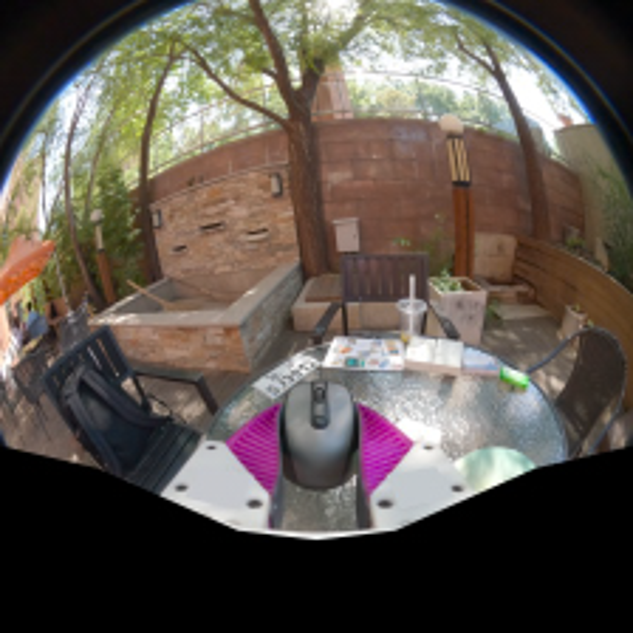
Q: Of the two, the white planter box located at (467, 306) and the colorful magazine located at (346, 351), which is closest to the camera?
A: the colorful magazine
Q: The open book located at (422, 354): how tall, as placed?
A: around 1.1 inches
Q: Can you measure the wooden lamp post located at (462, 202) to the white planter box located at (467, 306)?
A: around 39.1 inches
